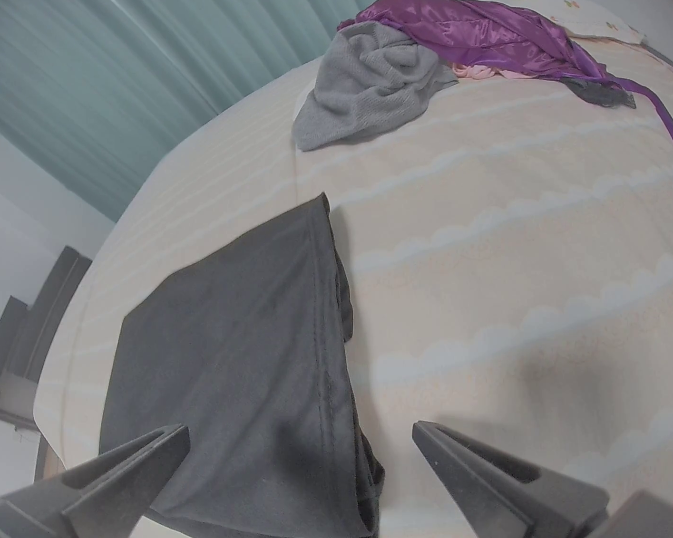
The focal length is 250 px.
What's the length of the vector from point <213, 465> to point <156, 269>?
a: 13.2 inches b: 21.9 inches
a

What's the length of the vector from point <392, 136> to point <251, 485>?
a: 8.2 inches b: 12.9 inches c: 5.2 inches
b

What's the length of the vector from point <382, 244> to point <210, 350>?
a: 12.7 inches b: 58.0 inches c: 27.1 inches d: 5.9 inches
d

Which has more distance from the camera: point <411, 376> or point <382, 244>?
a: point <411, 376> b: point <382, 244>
b

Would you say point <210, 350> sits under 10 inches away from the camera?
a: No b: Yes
b

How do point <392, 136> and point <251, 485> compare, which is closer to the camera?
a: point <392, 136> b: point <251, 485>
b

